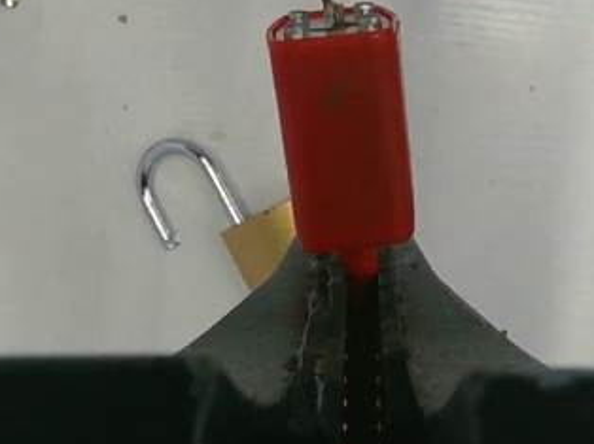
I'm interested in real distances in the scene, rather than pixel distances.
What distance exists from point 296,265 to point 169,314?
21.5 cm

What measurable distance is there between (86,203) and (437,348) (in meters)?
0.257

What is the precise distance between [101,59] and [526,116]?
17.0cm

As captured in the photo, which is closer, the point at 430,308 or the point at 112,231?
the point at 430,308

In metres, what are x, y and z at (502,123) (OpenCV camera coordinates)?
(0.077, -0.037, 0.272)

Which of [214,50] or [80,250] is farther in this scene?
[80,250]

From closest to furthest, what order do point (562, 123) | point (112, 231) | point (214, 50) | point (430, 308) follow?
point (430, 308), point (562, 123), point (214, 50), point (112, 231)

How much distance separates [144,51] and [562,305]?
0.629 ft

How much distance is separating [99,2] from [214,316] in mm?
136

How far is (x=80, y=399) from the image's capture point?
35 millimetres

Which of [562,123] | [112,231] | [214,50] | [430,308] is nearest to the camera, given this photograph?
[430,308]

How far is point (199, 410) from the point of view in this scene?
35 mm

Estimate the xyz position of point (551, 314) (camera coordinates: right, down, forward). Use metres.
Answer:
(0.098, 0.036, 0.283)

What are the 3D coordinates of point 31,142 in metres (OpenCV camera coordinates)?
(-0.110, -0.034, 0.317)

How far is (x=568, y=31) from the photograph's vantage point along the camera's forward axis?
0.260m

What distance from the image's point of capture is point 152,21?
0.294 metres

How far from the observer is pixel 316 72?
0.097 metres

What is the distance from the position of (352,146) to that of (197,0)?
0.685ft

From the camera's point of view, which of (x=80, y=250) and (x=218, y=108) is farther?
(x=80, y=250)

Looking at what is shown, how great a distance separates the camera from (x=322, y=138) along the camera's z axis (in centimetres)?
10.0

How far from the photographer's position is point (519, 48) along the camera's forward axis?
265mm

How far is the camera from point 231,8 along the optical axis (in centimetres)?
28.6

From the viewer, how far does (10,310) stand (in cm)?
33.6
